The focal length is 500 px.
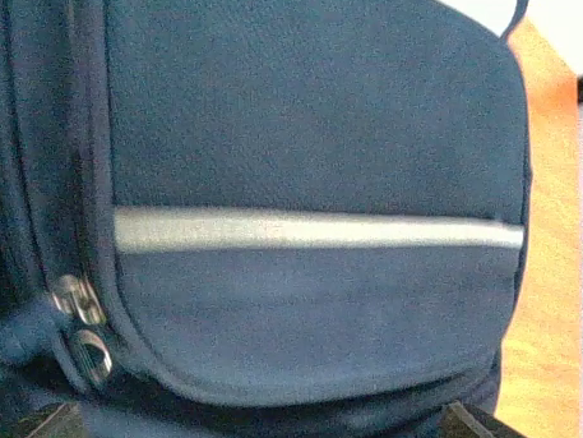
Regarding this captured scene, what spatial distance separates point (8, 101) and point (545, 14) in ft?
2.134

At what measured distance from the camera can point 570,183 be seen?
0.644 meters

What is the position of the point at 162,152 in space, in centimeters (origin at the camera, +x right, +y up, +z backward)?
(-3.1, 1.6, -11.8)

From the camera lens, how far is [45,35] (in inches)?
4.32

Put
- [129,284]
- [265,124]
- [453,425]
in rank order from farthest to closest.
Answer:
[265,124] → [129,284] → [453,425]

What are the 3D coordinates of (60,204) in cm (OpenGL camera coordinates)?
(-5.5, 0.3, -11.5)

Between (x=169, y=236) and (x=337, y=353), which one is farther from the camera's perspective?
(x=337, y=353)

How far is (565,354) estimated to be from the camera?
55.8cm

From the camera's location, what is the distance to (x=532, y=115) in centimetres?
58.3

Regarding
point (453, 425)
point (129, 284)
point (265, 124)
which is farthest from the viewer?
point (265, 124)

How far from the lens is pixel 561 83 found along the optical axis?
0.667 meters

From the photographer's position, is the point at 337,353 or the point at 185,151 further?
the point at 337,353

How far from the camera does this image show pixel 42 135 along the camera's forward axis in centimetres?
11.3

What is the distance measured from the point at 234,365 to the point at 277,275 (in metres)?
0.027

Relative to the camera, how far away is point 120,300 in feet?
0.372

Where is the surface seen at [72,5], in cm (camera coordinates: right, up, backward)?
(-4.8, 4.7, -10.9)

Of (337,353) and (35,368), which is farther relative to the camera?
(337,353)

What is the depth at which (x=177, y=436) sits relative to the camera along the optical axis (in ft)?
0.417

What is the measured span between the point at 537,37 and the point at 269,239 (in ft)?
2.012

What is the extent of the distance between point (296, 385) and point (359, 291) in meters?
0.037

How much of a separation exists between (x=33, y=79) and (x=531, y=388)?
518 mm

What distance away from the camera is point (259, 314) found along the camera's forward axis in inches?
5.30

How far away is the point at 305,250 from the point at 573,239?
58.2 centimetres
